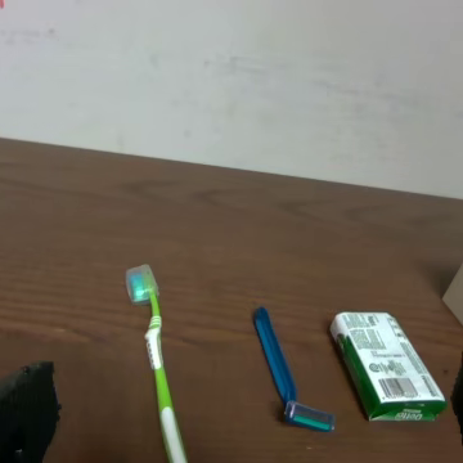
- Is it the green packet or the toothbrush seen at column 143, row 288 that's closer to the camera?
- The green packet, by the look of it.
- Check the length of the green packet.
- Looks like 8.7 centimeters.
